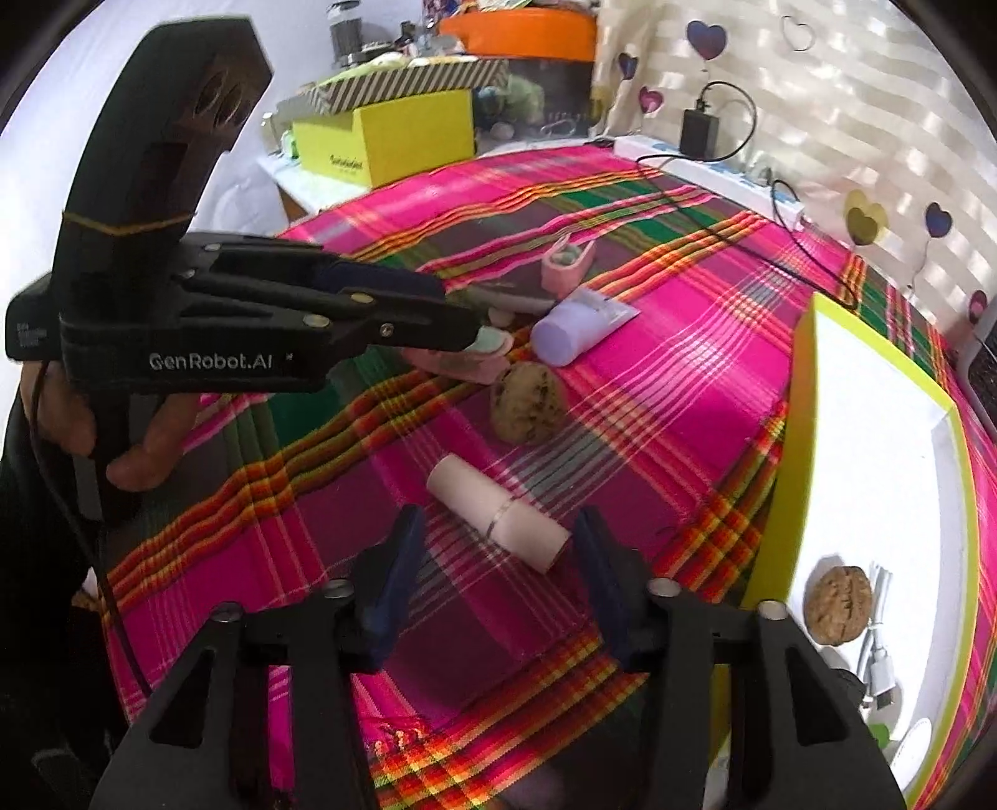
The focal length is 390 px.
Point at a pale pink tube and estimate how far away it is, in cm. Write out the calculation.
Position in the image: (506, 521)
Endpoints: (481, 534), (509, 493)
Span in the image = √((509 - 481)² + (534 - 493)²) = 50 px
True span ≈ 1.6 cm
Depth = focal length × true span / span in the image = 390 × 1.6 / 50 = 12.5 cm
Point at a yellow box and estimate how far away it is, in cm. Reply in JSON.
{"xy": [379, 144], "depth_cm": 30.7}
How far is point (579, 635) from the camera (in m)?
0.107
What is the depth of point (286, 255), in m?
0.135
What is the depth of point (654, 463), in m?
0.142
